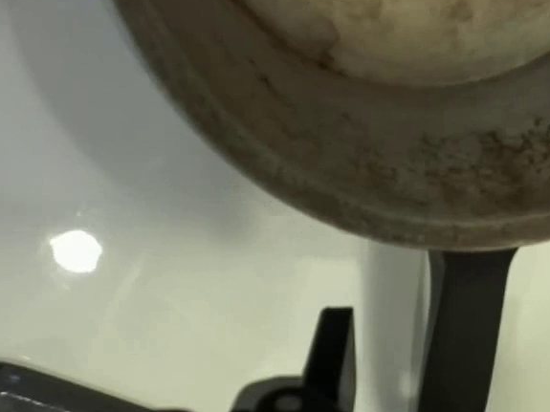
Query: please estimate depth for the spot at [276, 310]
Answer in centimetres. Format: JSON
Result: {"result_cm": 22.3}
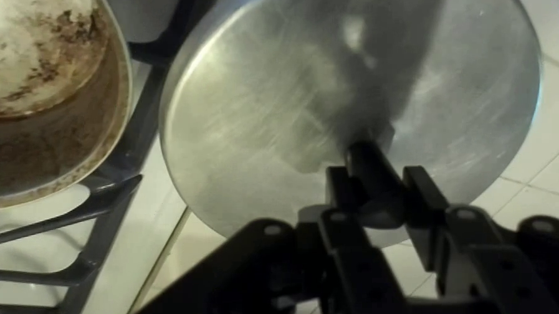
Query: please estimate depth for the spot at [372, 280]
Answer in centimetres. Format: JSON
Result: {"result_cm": 9.3}
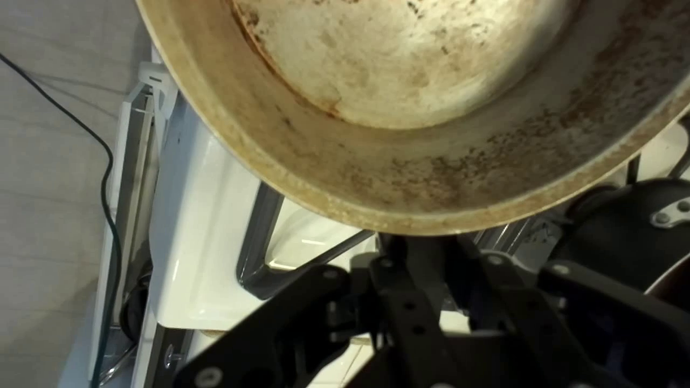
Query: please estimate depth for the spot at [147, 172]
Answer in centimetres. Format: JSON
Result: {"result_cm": 92.1}
